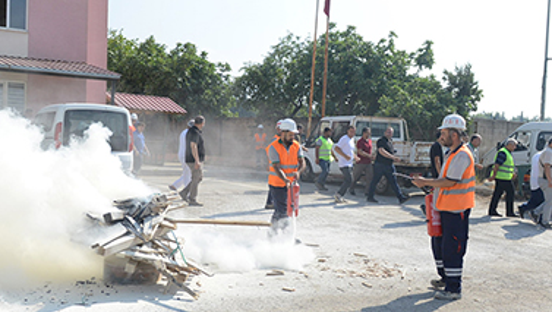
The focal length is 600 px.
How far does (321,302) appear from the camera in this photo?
5.76 meters

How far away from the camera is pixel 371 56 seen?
3168 cm

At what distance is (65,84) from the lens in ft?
64.9

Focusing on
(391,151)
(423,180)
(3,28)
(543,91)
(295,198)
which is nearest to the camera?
(423,180)

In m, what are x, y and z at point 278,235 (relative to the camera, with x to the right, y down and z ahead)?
(0.04, 1.07, 8.03)

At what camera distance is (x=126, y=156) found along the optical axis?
11614 mm

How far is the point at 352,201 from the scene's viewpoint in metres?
13.9

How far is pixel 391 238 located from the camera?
966cm

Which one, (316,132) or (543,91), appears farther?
(543,91)

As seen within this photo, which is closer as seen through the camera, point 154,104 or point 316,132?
point 316,132

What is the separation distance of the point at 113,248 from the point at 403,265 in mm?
3978

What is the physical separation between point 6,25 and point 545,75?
21.6 meters

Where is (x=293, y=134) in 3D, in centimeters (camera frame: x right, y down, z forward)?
(24, -30, 832)

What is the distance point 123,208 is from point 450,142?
3.48m

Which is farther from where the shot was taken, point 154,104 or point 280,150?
point 154,104

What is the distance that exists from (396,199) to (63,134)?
26.1 feet

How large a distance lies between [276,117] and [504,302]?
27.3 metres

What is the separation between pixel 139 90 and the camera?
3390cm

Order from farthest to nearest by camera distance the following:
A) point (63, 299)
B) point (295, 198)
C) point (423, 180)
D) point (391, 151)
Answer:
point (391, 151), point (295, 198), point (423, 180), point (63, 299)

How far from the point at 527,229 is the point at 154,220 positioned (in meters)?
7.98

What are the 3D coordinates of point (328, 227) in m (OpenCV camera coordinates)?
(0.90, 1.23, 10.20)

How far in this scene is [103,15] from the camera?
72.0 ft

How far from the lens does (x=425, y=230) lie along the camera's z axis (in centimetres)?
1054
